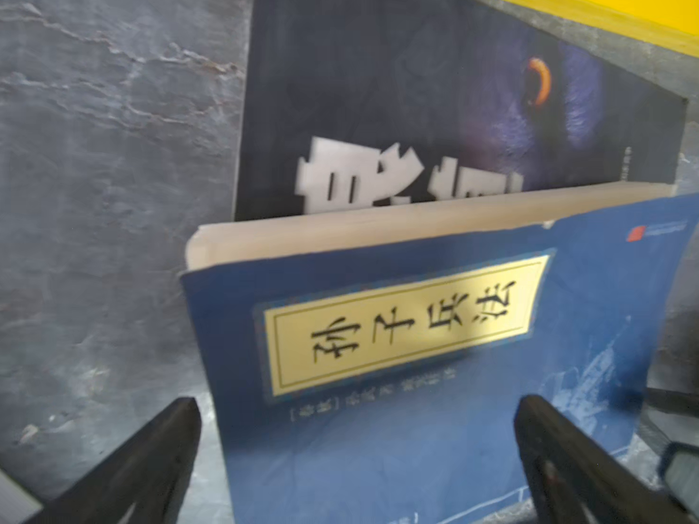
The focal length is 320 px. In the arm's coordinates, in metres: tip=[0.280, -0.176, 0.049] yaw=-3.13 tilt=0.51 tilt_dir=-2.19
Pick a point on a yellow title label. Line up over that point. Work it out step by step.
Yellow title label: at (431, 349)
Spot straight below the gripper: (342, 409)
Error right in the picture: about 0.030 m
Error up in the picture: about 0.016 m
Picture right, in the arm's axes = (cos(yaw), sin(yaw)) = (cos(-3.13), sin(-3.13)) = (-1.000, -0.012)
Picture up, in the arm's axes = (-sin(yaw), cos(yaw)) = (0.012, -1.000)
Move = error right * picture right + error up * picture up = 0.030 * (-1.000, -0.012) + 0.016 * (0.012, -1.000) = (-0.030, -0.016) m
Target = tip + move = (0.280, -0.176) + (-0.030, -0.016) = (0.250, -0.192) m
Distance to move = sqrt((-0.030)^2 + (-0.016)^2) = 0.034 m
Lined up before the move (within 0.02 m)? 0.034 >= 0.02, so no
